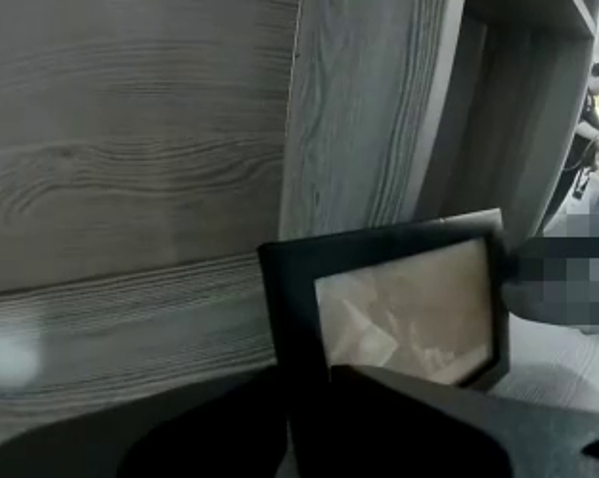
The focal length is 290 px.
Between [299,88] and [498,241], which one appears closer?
[498,241]

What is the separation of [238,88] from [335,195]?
0.108m

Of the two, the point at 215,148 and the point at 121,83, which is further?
the point at 215,148

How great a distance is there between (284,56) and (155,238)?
0.176 metres

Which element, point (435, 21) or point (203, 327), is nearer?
point (435, 21)

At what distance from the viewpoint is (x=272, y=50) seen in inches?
7.49

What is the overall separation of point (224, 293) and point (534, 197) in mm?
346

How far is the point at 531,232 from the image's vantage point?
0.287 meters

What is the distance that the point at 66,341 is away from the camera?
0.514 feet

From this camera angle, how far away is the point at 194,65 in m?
0.173

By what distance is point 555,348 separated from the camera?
0.199 m

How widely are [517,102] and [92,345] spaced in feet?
1.523

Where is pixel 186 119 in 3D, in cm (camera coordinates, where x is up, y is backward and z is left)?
(8.5, -19.0, 8.1)

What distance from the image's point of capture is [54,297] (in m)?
0.185

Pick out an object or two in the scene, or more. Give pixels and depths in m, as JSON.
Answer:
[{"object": "divider", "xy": [376, 27], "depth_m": 0.126}]

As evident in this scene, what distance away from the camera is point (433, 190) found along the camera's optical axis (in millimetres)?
366

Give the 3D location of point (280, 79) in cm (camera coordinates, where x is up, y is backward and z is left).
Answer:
(12.3, -20.4, 1.5)

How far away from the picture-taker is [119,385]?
0.142 metres
